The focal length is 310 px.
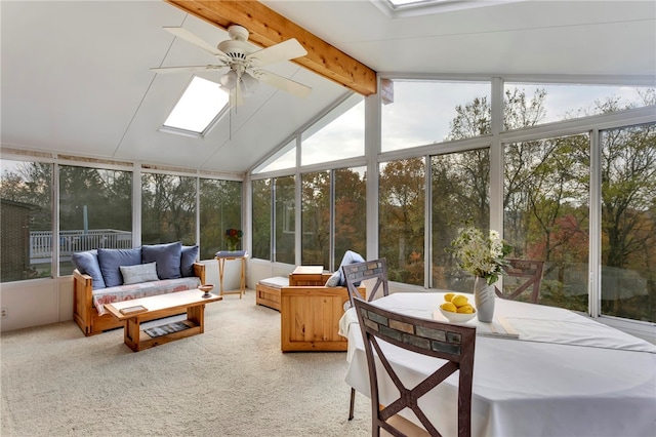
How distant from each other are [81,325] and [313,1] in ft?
14.7

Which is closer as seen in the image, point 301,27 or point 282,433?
point 282,433

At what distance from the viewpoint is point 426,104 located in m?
3.71

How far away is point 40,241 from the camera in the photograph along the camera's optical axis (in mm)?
4055

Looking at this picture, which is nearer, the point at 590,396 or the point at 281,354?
the point at 590,396

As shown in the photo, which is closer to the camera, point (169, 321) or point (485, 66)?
point (485, 66)

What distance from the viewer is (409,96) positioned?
3861 mm

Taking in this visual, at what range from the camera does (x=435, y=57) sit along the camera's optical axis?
10.4 feet

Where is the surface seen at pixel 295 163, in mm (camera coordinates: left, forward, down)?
(558, 5277, -947)

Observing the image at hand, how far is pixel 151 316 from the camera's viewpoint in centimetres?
326

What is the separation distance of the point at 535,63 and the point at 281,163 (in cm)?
392

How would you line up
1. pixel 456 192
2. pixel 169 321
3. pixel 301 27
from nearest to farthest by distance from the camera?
pixel 301 27, pixel 456 192, pixel 169 321

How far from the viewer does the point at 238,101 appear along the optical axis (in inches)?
105

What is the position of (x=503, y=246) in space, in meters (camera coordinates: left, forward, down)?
(-1.01, 1.75, 0.16)

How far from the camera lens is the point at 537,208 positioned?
294 centimetres

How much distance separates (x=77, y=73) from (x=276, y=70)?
6.52ft

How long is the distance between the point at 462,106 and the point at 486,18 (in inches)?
46.4

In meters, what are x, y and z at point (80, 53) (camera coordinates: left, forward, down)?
(2.28, 2.82, -1.52)

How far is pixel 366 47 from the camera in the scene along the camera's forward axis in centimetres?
325

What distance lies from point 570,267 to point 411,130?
2198 millimetres

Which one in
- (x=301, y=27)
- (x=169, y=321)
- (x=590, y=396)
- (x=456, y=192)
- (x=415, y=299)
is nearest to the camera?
(x=590, y=396)

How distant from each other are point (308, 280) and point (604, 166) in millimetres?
3044

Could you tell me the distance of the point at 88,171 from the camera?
14.7 feet
